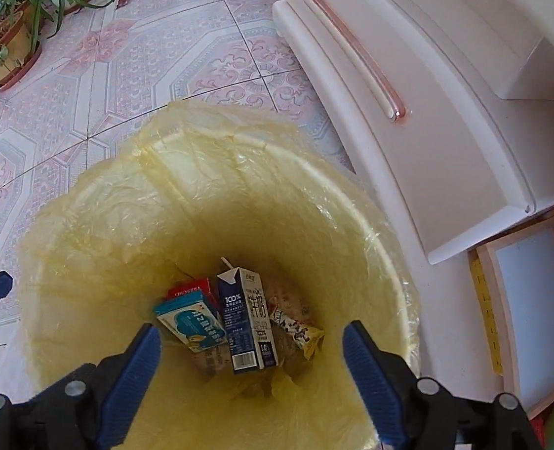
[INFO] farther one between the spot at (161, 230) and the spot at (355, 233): The spot at (161, 230).
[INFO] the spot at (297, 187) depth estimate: 196 mm.
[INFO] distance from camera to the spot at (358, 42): 334 mm.
